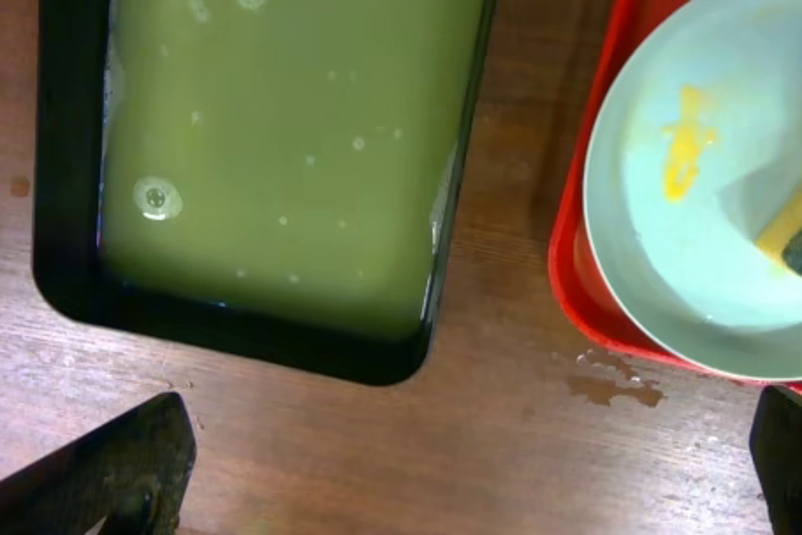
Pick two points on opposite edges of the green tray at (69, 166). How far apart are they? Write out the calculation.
Real span: about 18.9 cm
Opposite edges: (38, 131), (469, 144)
Span in the image = sqrt((469 - 38)^2 + (144 - 131)^2) = 431 px
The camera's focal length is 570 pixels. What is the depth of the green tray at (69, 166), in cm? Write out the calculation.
Distance from the camera = focal length * real span / span in the image = 570 * 18.9 / 431 = 25.0 cm
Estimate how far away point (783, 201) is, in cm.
27.0
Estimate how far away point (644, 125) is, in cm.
26.6
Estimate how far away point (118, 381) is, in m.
0.31
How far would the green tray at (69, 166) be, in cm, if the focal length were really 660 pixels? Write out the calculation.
Distance from the camera = focal length * real span / span in the image = 660 * 18.9 / 431 = 28.9 cm
